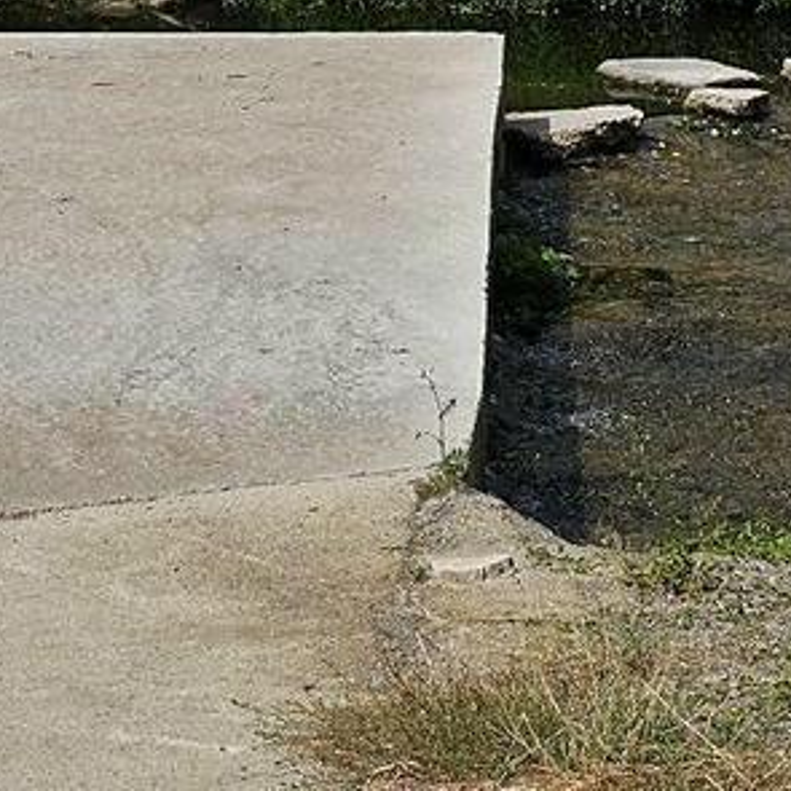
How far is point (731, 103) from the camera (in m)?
13.266
